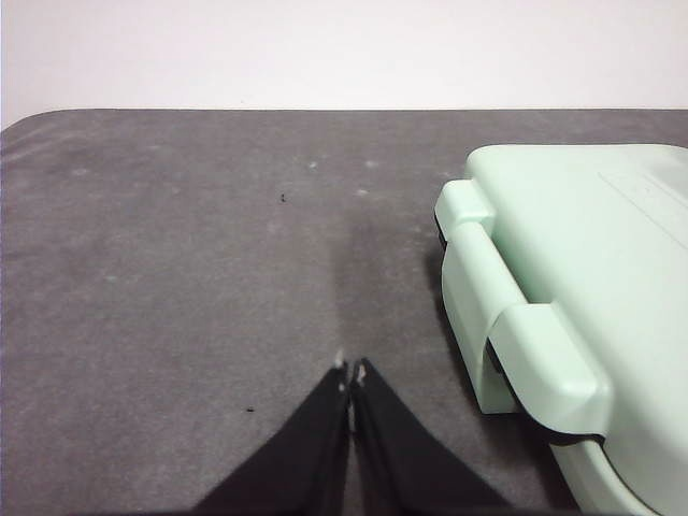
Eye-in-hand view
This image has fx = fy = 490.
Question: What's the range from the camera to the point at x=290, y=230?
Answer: 40.3cm

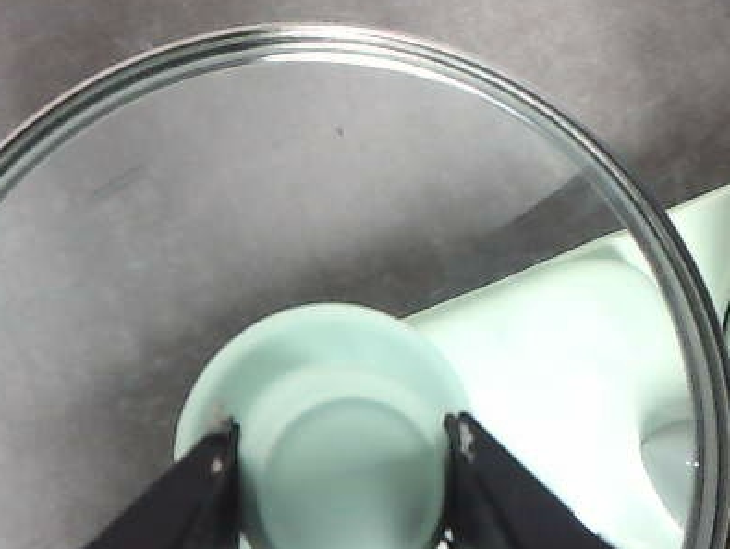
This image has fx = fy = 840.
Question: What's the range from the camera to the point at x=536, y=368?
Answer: 27.7cm

